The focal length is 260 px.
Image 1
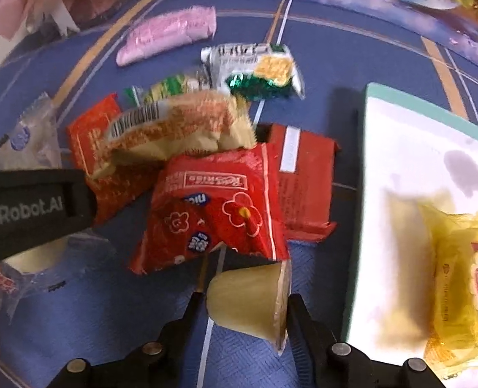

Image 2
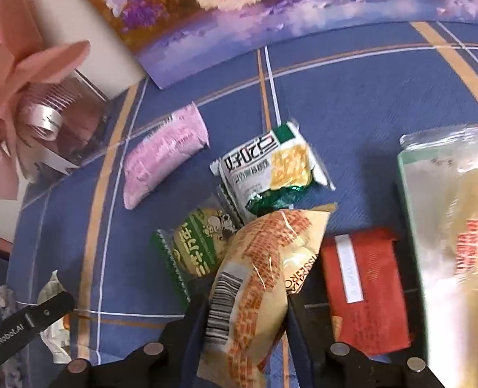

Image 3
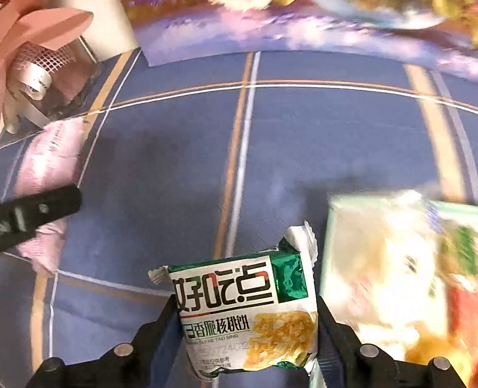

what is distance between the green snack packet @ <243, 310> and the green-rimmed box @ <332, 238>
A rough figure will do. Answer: 0.09 metres
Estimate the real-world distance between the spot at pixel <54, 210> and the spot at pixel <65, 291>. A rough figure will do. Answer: 0.16 metres
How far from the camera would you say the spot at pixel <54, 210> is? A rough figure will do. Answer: 0.12 metres
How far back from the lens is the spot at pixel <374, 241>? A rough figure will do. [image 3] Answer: 0.14 metres
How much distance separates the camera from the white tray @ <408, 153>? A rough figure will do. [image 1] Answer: 0.17 metres
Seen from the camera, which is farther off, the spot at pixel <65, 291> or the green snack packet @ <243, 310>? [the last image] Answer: the spot at pixel <65, 291>
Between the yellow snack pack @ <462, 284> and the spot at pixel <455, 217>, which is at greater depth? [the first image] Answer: the spot at pixel <455, 217>
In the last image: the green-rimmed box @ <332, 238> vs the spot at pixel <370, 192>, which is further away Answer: the spot at pixel <370, 192>
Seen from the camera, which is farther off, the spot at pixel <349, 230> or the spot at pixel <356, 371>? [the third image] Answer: the spot at pixel <349, 230>
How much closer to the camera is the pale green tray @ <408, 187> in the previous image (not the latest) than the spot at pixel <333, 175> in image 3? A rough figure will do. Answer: 0.09 metres
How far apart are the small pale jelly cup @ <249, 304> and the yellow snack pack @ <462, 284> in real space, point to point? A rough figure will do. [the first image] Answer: 0.11 metres
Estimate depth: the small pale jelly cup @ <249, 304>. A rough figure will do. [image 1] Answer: 0.10 metres
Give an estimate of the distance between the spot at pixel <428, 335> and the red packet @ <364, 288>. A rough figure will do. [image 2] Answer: 0.04 metres
